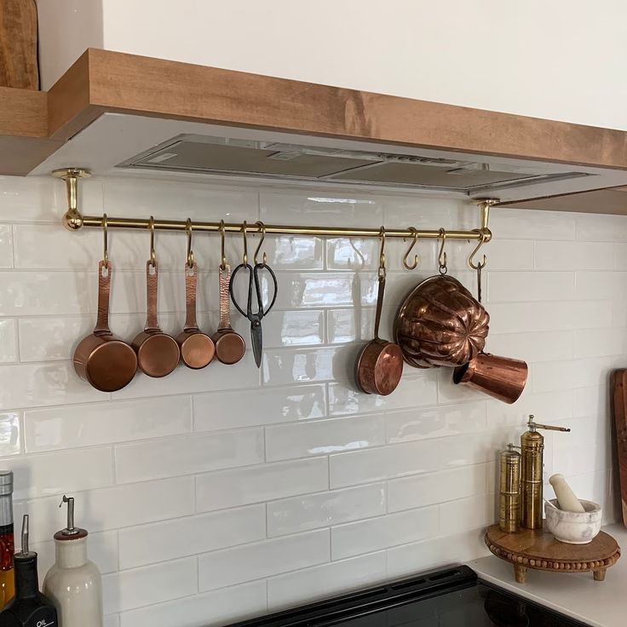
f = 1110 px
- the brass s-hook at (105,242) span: 0.08 meters
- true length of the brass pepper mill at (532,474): 0.21 meters
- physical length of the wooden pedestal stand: 0.24 meters
